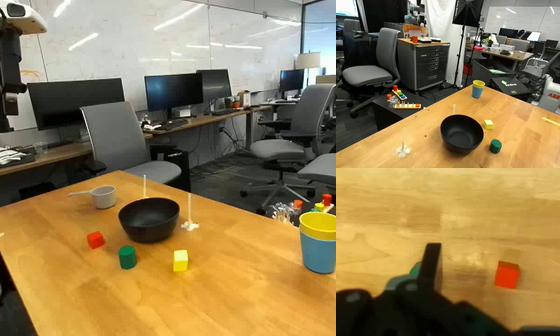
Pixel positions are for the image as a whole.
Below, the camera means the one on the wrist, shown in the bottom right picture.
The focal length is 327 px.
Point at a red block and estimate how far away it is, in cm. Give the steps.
Location: (507, 275)
Endpoints: (504, 288), (509, 262)
Apparent span = √((509 − 504)² + (288 − 262)²) = 26 px
Physical span ≈ 4.0 cm
Depth = focal length × physical span ÷ apparent span = 327 × 4.0 ÷ 26 = 50.3 cm
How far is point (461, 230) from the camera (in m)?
0.529
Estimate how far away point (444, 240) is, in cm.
53.6
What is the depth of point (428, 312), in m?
0.096
